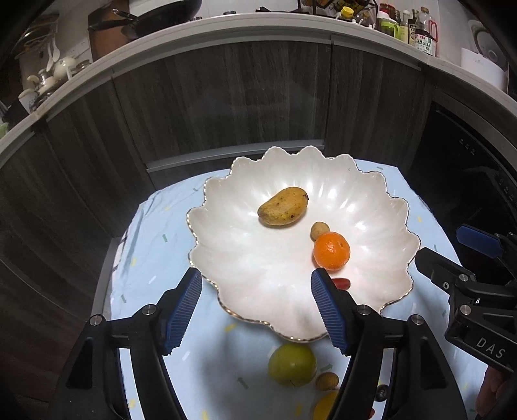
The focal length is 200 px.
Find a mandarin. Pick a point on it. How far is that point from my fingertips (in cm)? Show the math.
Where the fingertips would meet: at (255, 271), depth ≈ 13.1 cm
Mandarin: at (331, 253), depth ≈ 21.0 cm
Ahead = object depth - fingertip depth = 21.0 - 13.1 = 7.9 cm
Right of the fingertips ≈ 8.5 cm
Down from the fingertips ≈ 0.3 cm
Straight-line distance = √(ahead² + right² + down²) = √(7.9² + 8.5² + 0.3²) = 11.6 cm
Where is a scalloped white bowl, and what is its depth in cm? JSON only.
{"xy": [259, 267], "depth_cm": 24.4}
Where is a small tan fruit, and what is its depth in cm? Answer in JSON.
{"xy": [320, 228], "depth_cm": 24.7}
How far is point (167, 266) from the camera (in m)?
0.251
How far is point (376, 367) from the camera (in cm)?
4.1
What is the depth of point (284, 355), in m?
0.145
